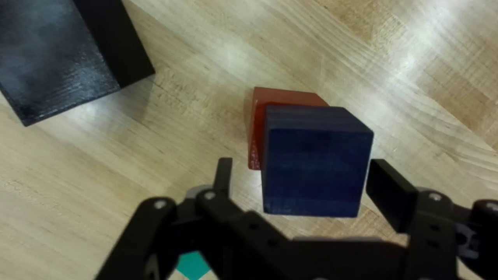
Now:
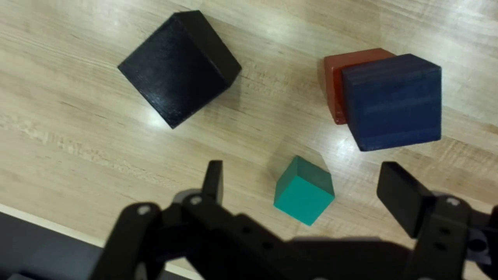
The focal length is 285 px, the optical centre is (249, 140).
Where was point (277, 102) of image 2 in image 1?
[191, 124]
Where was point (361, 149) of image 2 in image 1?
[265, 209]
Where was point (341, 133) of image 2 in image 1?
[256, 177]
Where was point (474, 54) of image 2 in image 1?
[403, 125]
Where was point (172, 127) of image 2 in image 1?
[26, 123]
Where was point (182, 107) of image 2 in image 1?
[42, 100]
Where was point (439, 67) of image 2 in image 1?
[372, 132]
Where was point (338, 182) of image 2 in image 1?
hidden
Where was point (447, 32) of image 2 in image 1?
[383, 96]
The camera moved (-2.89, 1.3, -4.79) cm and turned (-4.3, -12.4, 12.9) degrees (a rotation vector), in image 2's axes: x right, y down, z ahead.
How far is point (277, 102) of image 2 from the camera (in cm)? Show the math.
In image 1: (191, 124)
Lens distortion: small
Without the rotation = (191, 124) rotated by (4.3, 12.4, -12.9) degrees = (248, 109)
Parallax in x = 248 - 277 = -29 px
Pixels from centre = 248 - 249 = -1 px
Depth = (focal length · move right - pixels from centre · move ahead) / parallax = (285 · (-2.89) - (-1) · (-4.79)) / (-29) = (-823.65 - 4.79) / (-29) = -828.44 / (-29) = 28.6 cm
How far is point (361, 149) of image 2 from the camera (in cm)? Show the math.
In image 1: (265, 209)
Lens distortion: small
Without the rotation = (265, 209) rotated by (4.3, 12.4, -12.9) degrees = (341, 177)
Parallax in y = 177 - 149 = 28 px
Pixels from centre = 177 - 140 = 37 px
Depth = (focal length · move down - pixels from centre · move ahead) / parallax = (285 · 1.3 - 37 · (-4.79)) / 28 = (370.5 - (-177.23)) / 28 = 547.73 / 28 = 19.6 cm
